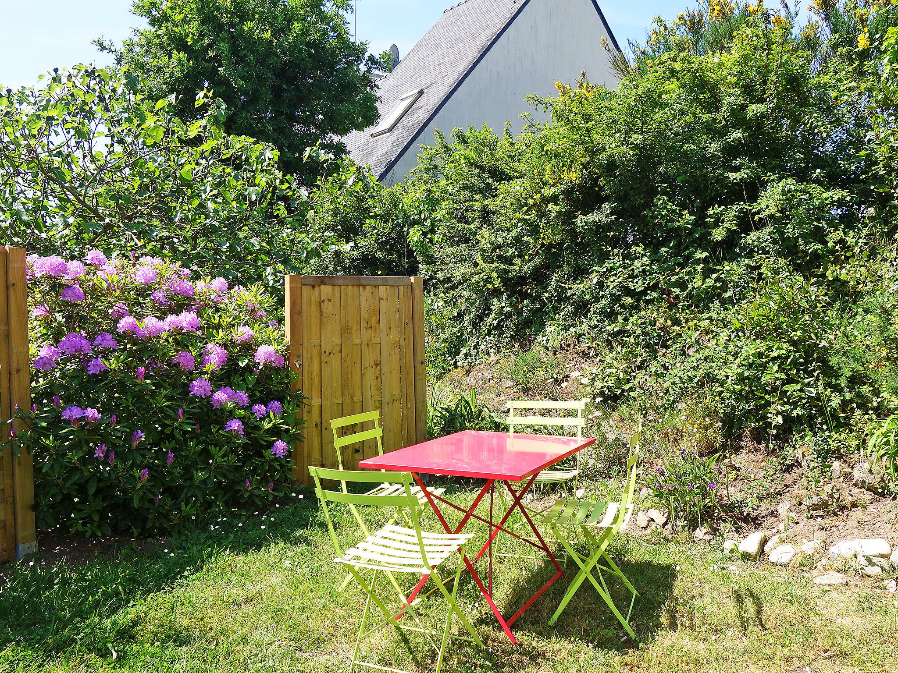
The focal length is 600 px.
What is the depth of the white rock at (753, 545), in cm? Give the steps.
Edges: (761, 531), (750, 558)
Actual size ≈ 19.8 cm
Size in pixels = sqrt((761 - 750)^2 + (558 - 531)^2) = 29 px
Depth = focal length * actual size / size in pixels = 600 * 19.8 / 29 = 409.7 cm
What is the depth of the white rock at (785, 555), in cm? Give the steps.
Edges: (768, 553), (797, 553)
Actual size ≈ 19.0 cm
Size in pixels = 797 - 768 = 29 px
Depth = focal length * actual size / size in pixels = 600 * 19.0 / 29 = 393.1 cm
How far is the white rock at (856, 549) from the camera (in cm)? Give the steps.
Edges: (829, 548), (890, 548)
Actual size ≈ 38.5 cm
Size in pixels = 890 - 829 = 61 px
Depth = focal length * actual size / size in pixels = 600 * 38.5 / 61 = 378.7 cm
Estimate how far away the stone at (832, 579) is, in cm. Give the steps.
Edges: (813, 579), (847, 579)
Actual size ≈ 21.1 cm
Size in pixels = 847 - 813 = 34 px
Depth = focal length * actual size / size in pixels = 600 * 21.1 / 34 = 372.4 cm
